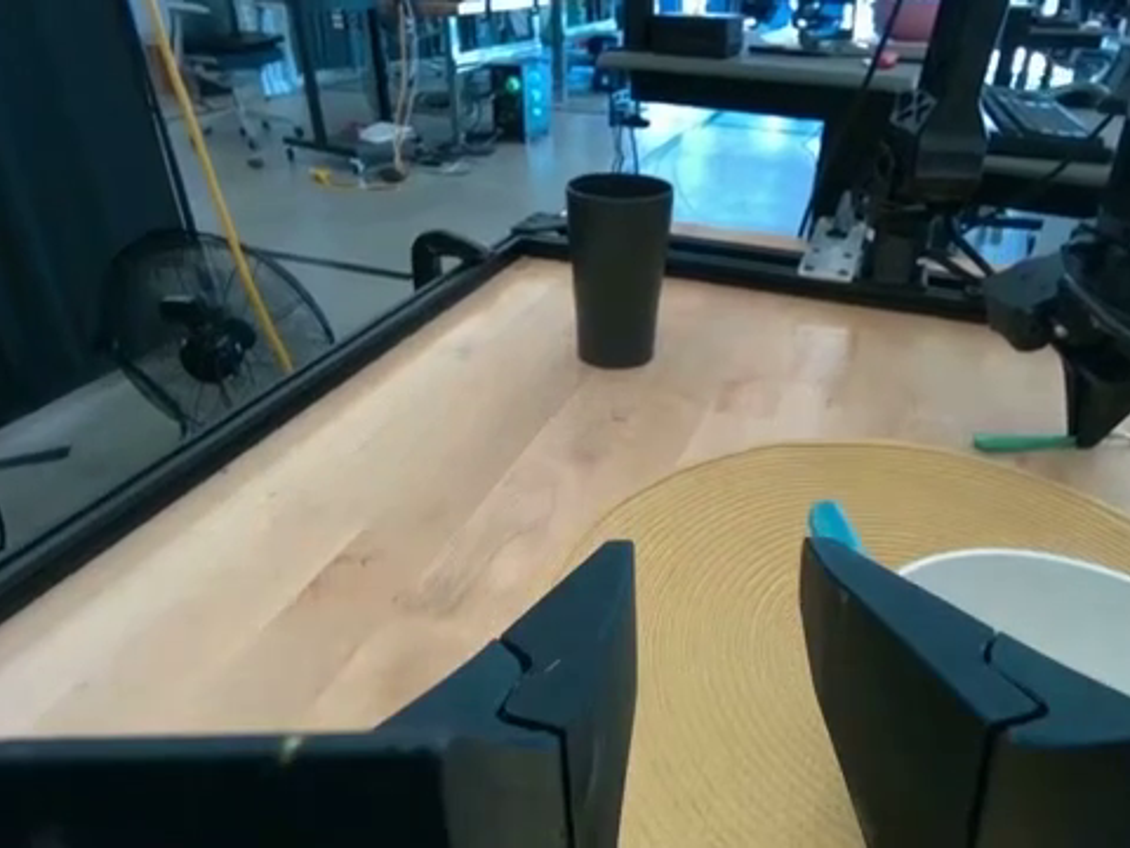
the cup at (x=617, y=201) width (real) (m): 0.064
the cup at (x=617, y=201) longest visible dimension (m): 0.139
depth to the cup at (x=617, y=201) (m): 0.504
